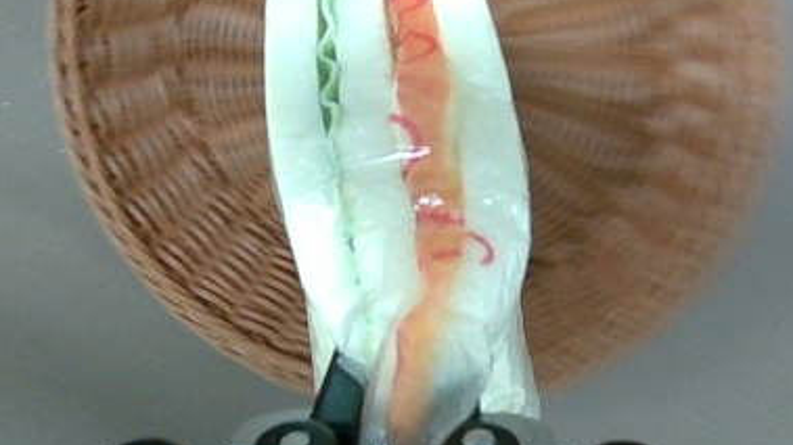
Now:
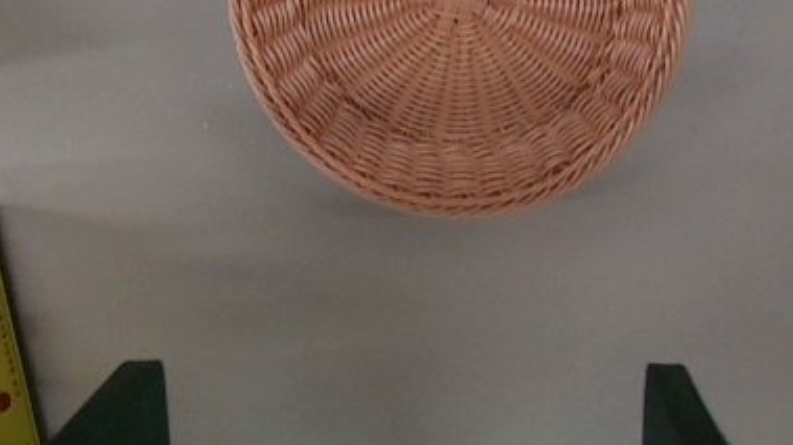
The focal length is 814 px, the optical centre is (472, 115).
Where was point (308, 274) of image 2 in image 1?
[76, 354]
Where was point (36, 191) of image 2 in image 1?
out of view
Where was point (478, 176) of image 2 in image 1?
hidden
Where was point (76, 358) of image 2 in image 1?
out of view
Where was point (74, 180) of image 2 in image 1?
out of view
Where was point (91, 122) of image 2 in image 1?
out of view
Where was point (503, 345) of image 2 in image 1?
out of view
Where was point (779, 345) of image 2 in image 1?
out of view
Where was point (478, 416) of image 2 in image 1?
out of view
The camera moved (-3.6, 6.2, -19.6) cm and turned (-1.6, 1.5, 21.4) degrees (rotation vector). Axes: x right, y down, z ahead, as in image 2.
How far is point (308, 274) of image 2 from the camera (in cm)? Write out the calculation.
Match in image 1: (76, 354)
Lens distortion: small
With the camera's turn undone = (76, 354) rotated by (1.6, -1.5, -21.4) degrees = (165, 464)
Disparity in y = 464 - 274 = 190 px
Pixels from centre = 464 - 115 = 349 px
Depth = (focal length × move down - pixels from centre × move ahead) / disparity = (814 × 6.2 - 349 × (-19.6)) / 190 = (5046.8 - (-6840.4)) / 190 = 11887.2 / 190 = 62.6 cm
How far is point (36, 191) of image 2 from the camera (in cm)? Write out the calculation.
Match in image 1: out of view, so can't triangulate
Estimated depth ≈ 60.4 cm
